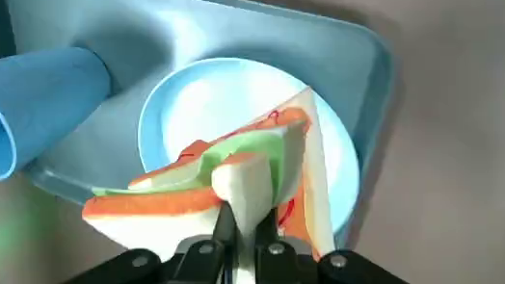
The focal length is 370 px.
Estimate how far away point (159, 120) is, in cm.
30.9
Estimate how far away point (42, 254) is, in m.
0.485
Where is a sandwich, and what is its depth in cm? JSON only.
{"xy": [159, 202], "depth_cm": 15.1}
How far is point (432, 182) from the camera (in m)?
0.289
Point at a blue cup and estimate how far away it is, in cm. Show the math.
Location: (50, 95)
Edges: (23, 54), (42, 151)
Apparent size = √((42 − 23)² + (151 − 54)²) = 99 px
Physical size ≈ 7.2 cm
Depth = focal length × physical size ÷ apparent size = 370 × 7.2 ÷ 99 = 26.9 cm
